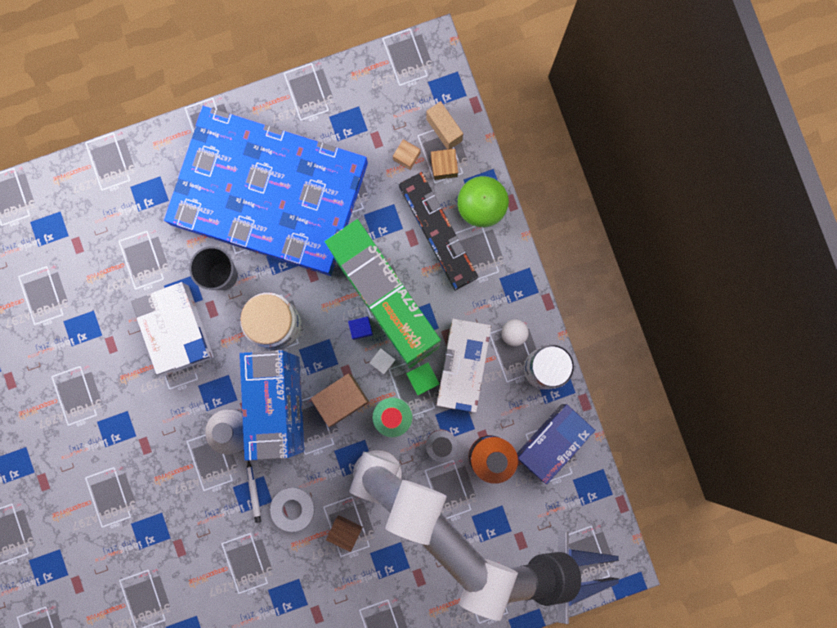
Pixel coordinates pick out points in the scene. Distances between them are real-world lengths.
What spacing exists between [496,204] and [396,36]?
338 millimetres

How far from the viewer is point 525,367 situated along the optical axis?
1.883 meters

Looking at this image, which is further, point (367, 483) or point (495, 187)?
point (495, 187)

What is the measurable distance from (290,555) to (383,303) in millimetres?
491

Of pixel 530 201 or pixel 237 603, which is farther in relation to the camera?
pixel 530 201

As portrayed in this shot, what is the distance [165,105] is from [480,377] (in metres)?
1.217

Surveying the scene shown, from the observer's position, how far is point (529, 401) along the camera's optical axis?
1.906 m

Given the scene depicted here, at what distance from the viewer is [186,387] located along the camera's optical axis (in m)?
1.910

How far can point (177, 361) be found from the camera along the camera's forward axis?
185.9cm

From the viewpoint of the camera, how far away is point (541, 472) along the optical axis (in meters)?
1.821

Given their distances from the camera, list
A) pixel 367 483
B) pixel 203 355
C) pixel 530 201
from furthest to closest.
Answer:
pixel 530 201 → pixel 203 355 → pixel 367 483

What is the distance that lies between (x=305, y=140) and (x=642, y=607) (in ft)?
4.384

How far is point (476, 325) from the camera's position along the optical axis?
1843mm

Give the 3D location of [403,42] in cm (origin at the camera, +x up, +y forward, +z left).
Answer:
(44.7, 195.2, 2.5)

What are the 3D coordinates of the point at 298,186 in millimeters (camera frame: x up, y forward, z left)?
(203, 1881, 190)

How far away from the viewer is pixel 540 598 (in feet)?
5.173

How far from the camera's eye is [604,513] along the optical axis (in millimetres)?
1892
